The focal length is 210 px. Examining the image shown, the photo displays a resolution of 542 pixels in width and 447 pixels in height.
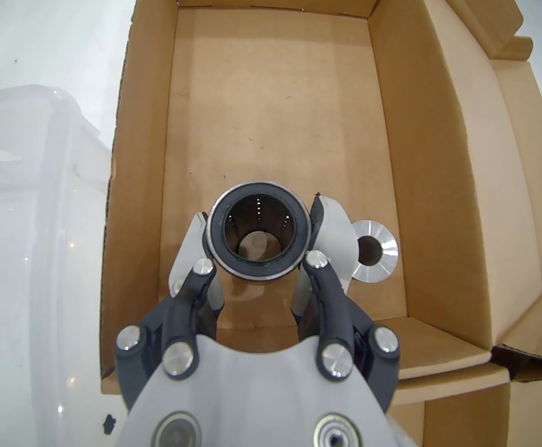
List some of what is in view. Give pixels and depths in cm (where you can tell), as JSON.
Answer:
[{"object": "shiny metal collar", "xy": [374, 250], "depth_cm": 13.3}, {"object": "ring-shaped bearing", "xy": [218, 236]}]

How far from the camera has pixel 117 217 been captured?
0.358 feet

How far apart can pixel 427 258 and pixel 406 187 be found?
6.1 centimetres

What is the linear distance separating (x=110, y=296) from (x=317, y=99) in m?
0.218

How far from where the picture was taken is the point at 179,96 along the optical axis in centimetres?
18.1

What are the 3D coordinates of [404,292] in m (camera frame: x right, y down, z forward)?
(0.115, 0.059, 0.179)

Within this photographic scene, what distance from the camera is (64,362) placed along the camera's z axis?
5.95 inches

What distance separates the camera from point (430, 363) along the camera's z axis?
0.361 ft

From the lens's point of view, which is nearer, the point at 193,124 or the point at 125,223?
the point at 125,223

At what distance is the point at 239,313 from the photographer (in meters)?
0.166

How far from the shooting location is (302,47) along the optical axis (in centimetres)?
19.7

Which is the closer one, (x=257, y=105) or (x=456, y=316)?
(x=456, y=316)

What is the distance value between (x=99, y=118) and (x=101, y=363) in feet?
0.644

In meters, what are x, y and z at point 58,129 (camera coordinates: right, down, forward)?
(-0.084, -0.037, 0.075)

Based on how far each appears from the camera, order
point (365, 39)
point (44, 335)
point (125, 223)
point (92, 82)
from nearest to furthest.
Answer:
point (125, 223), point (44, 335), point (92, 82), point (365, 39)

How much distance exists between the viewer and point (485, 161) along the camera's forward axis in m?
0.134

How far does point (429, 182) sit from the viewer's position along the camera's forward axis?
6.08 inches
